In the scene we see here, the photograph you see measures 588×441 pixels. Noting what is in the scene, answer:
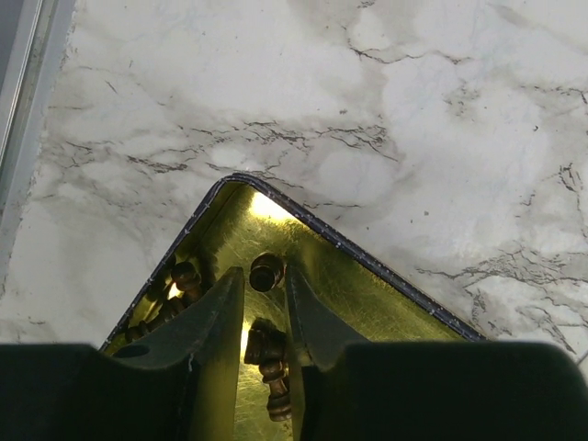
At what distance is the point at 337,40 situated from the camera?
187 millimetres

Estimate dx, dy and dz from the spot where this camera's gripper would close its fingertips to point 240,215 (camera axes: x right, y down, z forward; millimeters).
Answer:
(-15, -23, 42)

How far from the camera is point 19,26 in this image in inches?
8.43

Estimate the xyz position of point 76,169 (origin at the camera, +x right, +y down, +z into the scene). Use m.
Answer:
(-0.110, -0.026, 0.198)

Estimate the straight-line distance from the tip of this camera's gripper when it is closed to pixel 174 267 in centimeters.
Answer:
4.6

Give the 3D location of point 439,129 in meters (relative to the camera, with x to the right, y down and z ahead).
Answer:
(0.068, -0.042, 0.187)

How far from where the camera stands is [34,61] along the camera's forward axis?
0.21m

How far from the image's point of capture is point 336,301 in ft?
0.63

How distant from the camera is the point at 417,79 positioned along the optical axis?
18.6 centimetres

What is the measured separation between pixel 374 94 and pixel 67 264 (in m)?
0.17

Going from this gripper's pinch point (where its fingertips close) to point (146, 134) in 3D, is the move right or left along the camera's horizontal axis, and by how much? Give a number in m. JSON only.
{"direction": "left", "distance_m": 0.061}

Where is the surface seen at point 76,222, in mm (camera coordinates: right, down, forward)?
(-111, 1, 200)

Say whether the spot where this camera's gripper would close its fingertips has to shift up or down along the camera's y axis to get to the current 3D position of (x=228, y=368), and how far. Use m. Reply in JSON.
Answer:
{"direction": "down", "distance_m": 0.020}

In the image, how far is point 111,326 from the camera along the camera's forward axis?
202 mm

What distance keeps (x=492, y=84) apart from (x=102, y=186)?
0.19 metres

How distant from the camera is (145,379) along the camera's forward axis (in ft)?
0.14

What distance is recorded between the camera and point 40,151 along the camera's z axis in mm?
198

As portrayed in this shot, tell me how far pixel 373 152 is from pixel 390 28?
2.24 inches

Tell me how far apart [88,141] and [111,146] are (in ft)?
0.04

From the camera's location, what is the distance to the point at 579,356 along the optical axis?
0.625 ft

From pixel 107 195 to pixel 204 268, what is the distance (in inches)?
2.44

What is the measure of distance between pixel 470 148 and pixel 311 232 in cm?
8.4
